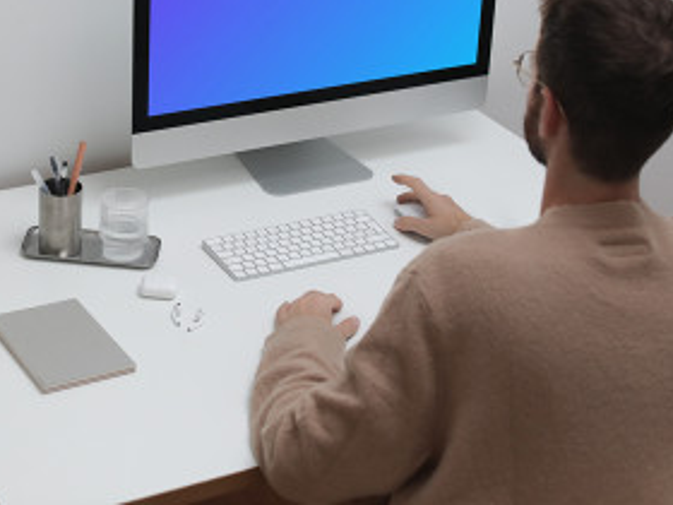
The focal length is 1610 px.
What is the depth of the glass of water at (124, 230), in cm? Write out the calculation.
Edge pixels: (124, 187), (123, 263)
Physical span ≈ 11.0 cm
Span in the image = √((124 − 123)² + (263 − 187)²) = 76 px
Depth = focal length × physical span / span in the image = 1610 × 11.0 / 76 = 233.0 cm
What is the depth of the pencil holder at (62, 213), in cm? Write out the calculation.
Edge pixels: (60, 178), (59, 259)
Physical span ≈ 11.6 cm
Span in the image = √((60 − 59)² + (259 − 178)²) = 81 px
Depth = focal length × physical span / span in the image = 1610 × 11.6 / 81 = 230.6 cm
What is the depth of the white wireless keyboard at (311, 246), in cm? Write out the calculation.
Edge pixels: (213, 262), (385, 226)
Physical span ≈ 25.7 cm
Span in the image = √((385 − 213)² + (262 − 226)²) = 176 px
Depth = focal length × physical span / span in the image = 1610 × 25.7 / 176 = 235.1 cm
